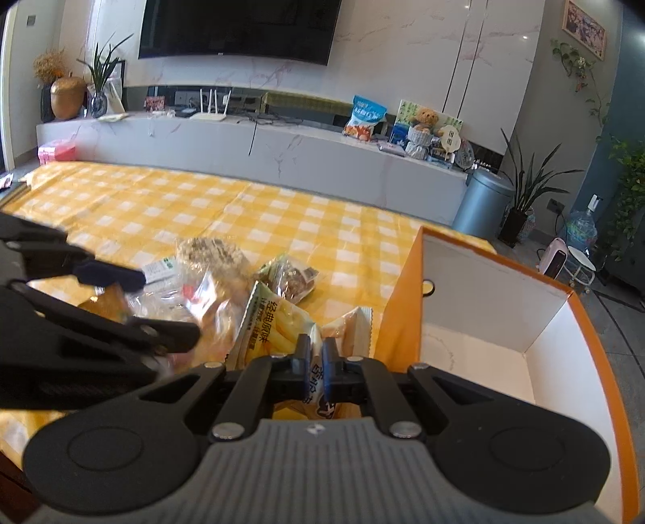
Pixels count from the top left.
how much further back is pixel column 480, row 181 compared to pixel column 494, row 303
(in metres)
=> approximately 0.99 meters
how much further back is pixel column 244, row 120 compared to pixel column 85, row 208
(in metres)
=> approximately 1.08 meters
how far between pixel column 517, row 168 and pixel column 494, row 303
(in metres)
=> approximately 1.77 meters
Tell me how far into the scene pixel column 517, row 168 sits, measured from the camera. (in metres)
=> approximately 1.53 meters
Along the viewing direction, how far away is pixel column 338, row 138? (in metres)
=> approximately 1.49 meters
